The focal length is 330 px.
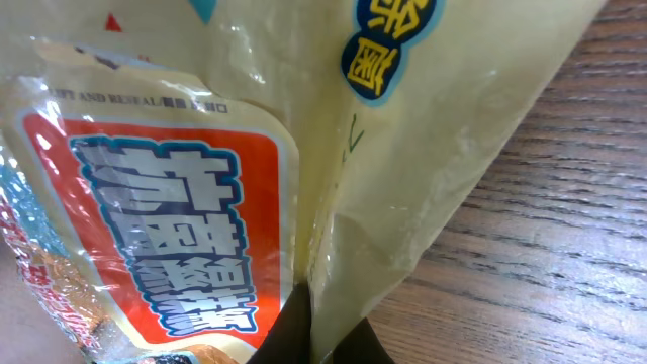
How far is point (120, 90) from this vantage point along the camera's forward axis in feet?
0.32

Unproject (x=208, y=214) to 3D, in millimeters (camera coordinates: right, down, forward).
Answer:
(-37, 11, 109)

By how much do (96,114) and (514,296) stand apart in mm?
128

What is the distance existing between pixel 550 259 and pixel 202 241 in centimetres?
10.1

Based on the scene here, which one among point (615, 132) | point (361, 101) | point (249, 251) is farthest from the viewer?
point (249, 251)

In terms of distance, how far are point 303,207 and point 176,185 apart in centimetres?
4.1

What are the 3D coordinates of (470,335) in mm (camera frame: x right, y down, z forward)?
(43, 44, 93)

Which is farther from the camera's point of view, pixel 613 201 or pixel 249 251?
pixel 249 251

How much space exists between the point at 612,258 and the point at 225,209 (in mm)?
101

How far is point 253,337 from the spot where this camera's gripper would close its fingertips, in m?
0.05

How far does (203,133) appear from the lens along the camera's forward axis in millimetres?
98

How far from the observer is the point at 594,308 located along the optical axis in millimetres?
76

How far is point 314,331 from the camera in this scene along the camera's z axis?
0.07 m

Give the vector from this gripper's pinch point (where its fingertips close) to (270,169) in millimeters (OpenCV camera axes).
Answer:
(-15, -38, 7)

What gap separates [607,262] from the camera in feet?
0.23

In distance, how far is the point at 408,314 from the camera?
0.10m

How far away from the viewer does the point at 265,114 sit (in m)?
0.10

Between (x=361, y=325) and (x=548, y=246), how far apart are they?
0.05 m

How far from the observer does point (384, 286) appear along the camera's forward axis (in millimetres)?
92

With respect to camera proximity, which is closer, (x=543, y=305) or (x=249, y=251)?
(x=543, y=305)

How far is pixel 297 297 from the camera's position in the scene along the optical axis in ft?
0.27

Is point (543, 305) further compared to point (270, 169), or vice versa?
point (270, 169)

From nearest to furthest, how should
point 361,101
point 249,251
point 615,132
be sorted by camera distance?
point 615,132, point 361,101, point 249,251

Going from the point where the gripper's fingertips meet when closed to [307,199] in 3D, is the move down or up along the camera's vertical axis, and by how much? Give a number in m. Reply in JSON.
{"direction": "up", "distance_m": 0.029}

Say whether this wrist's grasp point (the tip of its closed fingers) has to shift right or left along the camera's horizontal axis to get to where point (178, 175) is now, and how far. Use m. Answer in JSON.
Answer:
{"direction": "left", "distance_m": 0.045}

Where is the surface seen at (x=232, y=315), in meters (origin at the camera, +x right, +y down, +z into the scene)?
(-0.035, 0.053, 0.128)

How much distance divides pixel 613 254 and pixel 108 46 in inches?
5.53
